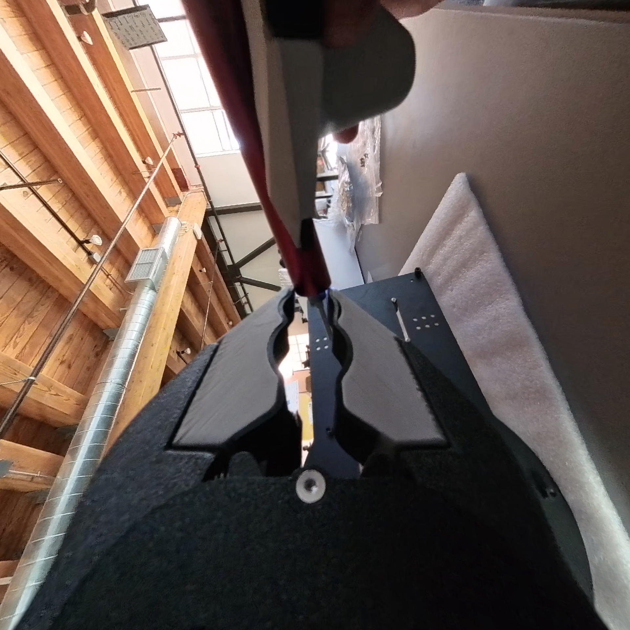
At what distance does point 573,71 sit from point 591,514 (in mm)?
213

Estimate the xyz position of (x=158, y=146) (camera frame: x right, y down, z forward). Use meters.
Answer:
(-2.863, -3.085, 4.830)

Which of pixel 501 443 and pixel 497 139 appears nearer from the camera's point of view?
pixel 501 443

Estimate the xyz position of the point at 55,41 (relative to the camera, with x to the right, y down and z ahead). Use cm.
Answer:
(-300.4, -316.3, 305.7)

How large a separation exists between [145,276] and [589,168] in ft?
13.070

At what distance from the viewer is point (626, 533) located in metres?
0.122

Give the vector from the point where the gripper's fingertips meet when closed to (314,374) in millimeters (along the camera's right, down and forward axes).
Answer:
(-1, 69, 90)

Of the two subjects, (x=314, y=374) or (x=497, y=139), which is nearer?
(x=497, y=139)

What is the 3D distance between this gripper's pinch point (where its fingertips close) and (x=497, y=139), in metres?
0.149

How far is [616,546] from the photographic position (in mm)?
125

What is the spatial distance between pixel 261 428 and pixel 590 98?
0.610 feet

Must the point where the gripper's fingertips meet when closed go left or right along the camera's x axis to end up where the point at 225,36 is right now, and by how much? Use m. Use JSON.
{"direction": "left", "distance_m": 0.028}

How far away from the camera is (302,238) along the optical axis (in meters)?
0.111

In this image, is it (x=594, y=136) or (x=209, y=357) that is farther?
(x=594, y=136)

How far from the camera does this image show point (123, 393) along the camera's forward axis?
2.649m

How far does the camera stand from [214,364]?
0.085 meters

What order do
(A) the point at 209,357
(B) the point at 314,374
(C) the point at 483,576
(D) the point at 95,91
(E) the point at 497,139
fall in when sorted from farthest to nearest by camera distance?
(D) the point at 95,91
(B) the point at 314,374
(E) the point at 497,139
(A) the point at 209,357
(C) the point at 483,576

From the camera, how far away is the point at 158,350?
3364 mm

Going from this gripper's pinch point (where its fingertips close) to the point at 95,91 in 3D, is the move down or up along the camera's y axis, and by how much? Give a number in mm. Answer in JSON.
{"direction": "up", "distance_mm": 2873}

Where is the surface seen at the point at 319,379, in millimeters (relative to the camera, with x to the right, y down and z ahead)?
(4, 58, 237)

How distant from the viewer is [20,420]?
7.561 feet

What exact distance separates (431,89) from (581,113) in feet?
0.501

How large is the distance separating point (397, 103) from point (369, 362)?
0.311ft

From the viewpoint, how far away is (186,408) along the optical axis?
7.1 cm

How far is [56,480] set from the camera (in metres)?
2.084

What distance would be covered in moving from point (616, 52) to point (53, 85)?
516.5 cm

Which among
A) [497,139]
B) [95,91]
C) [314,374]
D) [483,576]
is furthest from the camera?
[95,91]
